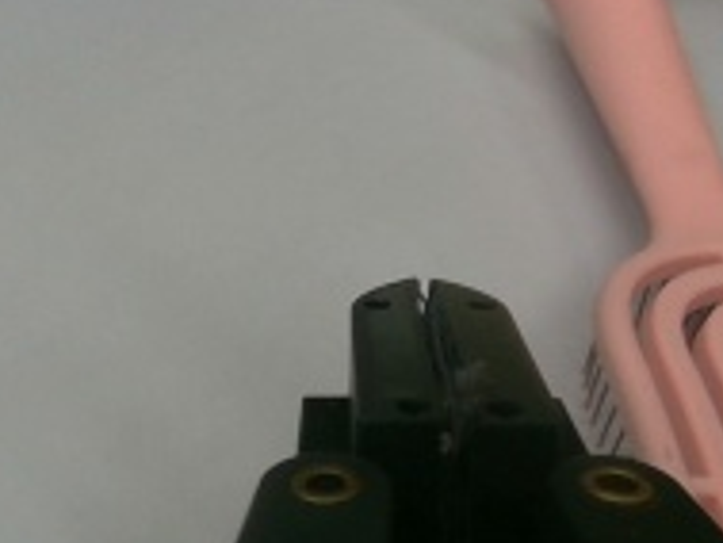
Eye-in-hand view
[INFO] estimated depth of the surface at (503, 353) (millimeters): 89
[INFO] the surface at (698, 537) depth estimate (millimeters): 66
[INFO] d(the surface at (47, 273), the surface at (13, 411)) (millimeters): 37
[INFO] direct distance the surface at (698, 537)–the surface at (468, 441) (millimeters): 21
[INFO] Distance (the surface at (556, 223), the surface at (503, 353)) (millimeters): 124
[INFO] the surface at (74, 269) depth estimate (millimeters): 191
